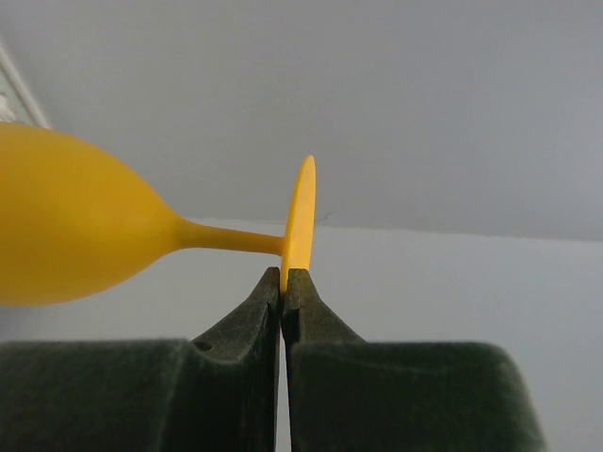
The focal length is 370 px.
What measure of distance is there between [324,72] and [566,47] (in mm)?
246

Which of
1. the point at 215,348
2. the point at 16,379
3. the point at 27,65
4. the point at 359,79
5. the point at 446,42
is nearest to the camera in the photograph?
the point at 16,379

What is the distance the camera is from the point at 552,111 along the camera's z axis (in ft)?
1.35

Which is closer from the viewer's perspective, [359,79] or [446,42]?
[446,42]

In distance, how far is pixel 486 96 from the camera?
1.355ft

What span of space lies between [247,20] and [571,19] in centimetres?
32.0

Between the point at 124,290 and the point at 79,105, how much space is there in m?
0.26

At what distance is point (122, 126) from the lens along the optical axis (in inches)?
20.31

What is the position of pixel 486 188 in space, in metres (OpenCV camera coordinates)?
(0.247, -0.052, 0.497)

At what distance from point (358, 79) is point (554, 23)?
0.638ft

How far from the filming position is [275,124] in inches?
18.86

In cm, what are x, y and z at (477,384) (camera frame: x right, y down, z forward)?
(1.5, 1.4, 3.2)

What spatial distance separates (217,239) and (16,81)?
498 mm

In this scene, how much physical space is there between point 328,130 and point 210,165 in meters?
0.18

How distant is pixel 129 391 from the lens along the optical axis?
0.03 meters

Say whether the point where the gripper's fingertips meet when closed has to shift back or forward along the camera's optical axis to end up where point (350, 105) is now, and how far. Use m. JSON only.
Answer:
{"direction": "forward", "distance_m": 0.297}

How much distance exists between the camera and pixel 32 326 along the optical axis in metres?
0.48

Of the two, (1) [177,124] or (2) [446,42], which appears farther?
(1) [177,124]

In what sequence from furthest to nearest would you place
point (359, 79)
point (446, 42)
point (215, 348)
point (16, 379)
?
point (359, 79)
point (446, 42)
point (215, 348)
point (16, 379)

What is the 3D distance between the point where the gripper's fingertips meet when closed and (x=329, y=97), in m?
0.34

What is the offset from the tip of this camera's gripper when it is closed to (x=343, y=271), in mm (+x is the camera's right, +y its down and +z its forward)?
(63, 43, 369)

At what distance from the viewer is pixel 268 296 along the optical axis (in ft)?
0.35

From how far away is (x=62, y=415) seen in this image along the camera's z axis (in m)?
0.03

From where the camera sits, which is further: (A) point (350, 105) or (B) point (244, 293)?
(B) point (244, 293)

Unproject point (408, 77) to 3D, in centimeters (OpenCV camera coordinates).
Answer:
(11.8, -16.8, 41.3)

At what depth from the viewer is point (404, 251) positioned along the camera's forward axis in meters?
0.54

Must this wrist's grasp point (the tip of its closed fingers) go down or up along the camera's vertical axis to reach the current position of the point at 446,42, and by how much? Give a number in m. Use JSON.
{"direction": "up", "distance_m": 0.210}
